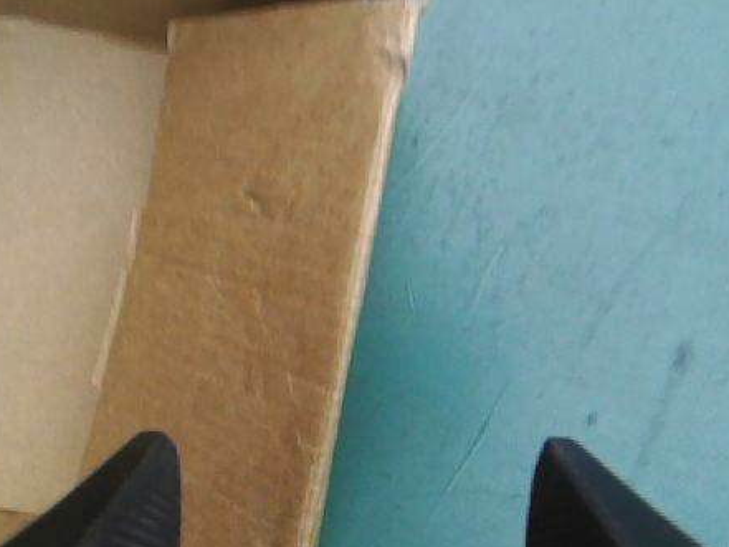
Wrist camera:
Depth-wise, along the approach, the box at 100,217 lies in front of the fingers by 7 inches.
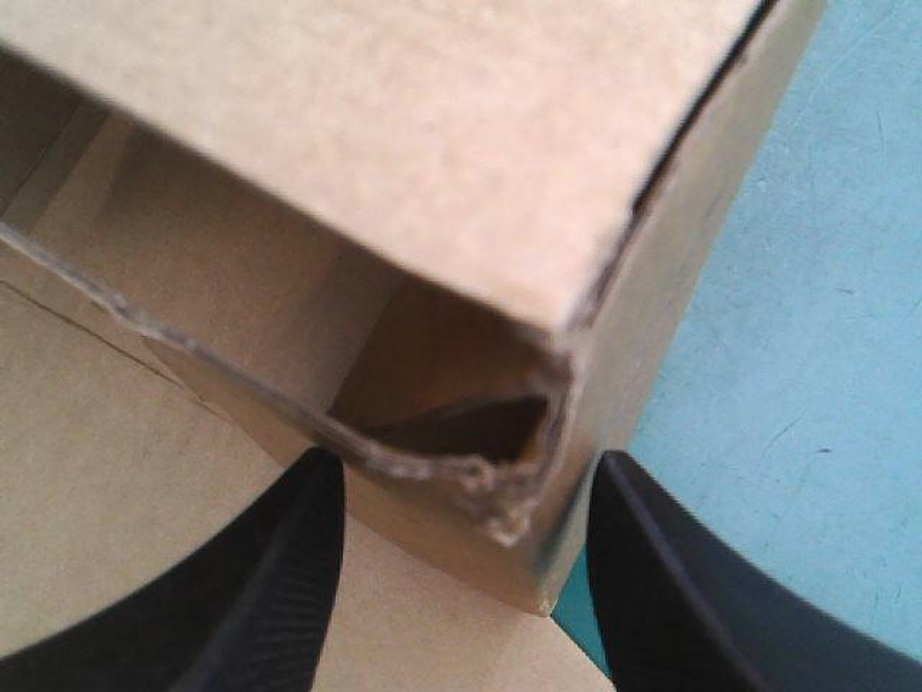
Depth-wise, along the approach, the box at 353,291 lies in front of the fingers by 6 inches.
